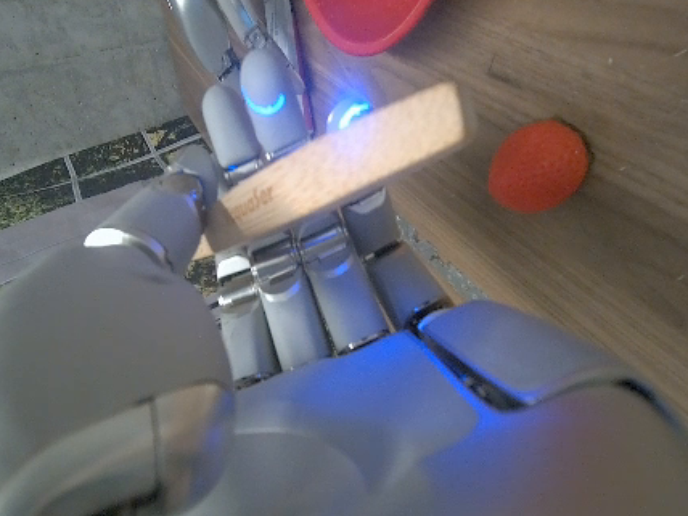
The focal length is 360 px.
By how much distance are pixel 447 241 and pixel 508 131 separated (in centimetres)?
9.2

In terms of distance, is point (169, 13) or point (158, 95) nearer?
point (169, 13)

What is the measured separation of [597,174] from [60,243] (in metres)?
0.817

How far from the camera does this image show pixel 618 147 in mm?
191

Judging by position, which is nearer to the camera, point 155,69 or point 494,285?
point 494,285

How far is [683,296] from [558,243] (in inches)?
2.25

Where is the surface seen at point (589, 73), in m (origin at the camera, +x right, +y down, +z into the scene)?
(0.113, -0.080, 0.191)

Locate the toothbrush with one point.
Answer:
(338, 161)

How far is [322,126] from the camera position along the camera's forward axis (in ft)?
1.318

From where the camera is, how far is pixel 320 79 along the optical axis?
1.230ft

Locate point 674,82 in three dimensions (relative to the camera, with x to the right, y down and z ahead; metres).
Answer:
(0.132, -0.065, 0.169)

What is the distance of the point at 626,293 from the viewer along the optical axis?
208 millimetres

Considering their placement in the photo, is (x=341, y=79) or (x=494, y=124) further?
(x=341, y=79)

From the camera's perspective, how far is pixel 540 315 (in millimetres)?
254

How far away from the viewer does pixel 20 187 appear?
0.766 metres

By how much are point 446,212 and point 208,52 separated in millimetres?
264

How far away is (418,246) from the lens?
0.331 meters

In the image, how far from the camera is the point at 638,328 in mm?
209
